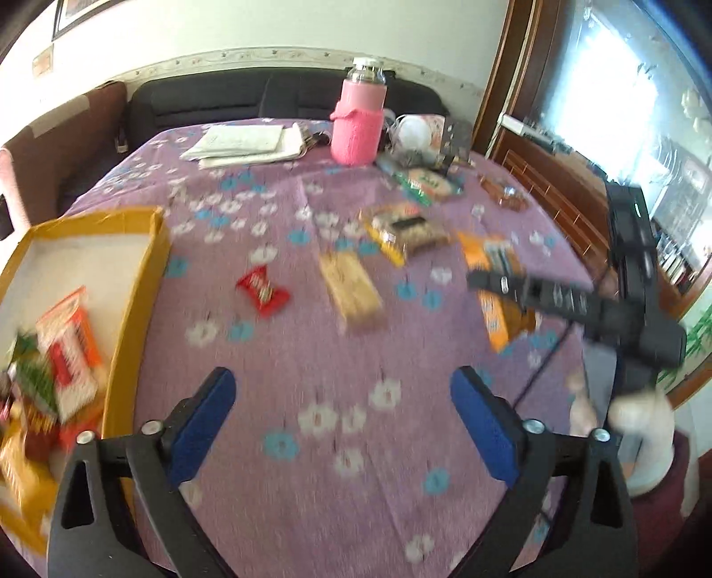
Prompt: Check whether the distance from the camera to the spot at pixel (321,414) is below 8 centimetres.
Response: no

Prompt: How far back from the lens is the spot at pixel (390,287)? Reply in plain English.
Response: The spot at pixel (390,287) appears at a camera distance of 25.8 centimetres.

Prompt: Estimate the real-world distance between the spot at pixel (389,213) and the spot at pixel (321,414). Reply in plain English.
Response: Straight-line distance, the spot at pixel (389,213) to the spot at pixel (321,414): 23.3 centimetres.

Prompt: Tell me the distance from the viewpoint to the spot at pixel (359,307). Reply in plain English.
Response: The spot at pixel (359,307) appears at a camera distance of 22.8 centimetres.

Prompt: How far from the camera would you say the spot at pixel (572,314) is? Reply in plain English.
Response: Judging by eye, the spot at pixel (572,314) is 10.7 centimetres from the camera.

Prompt: I need the actual distance from the spot at pixel (149,264) to the spot at pixel (390,287), not the on-screen one. Reply in plain English.
Response: The 3D distance between the spot at pixel (149,264) and the spot at pixel (390,287) comes to 21.8 centimetres.

Prompt: i need the depth for the spot at pixel (389,213)
Reply in plain English.
Response: Measured from the camera, the spot at pixel (389,213) is 30.9 centimetres away.

Prompt: what is distance of the spot at pixel (293,159) to the camera
Reply in plain English.
Response: The spot at pixel (293,159) lies at roughly 40.7 centimetres from the camera.

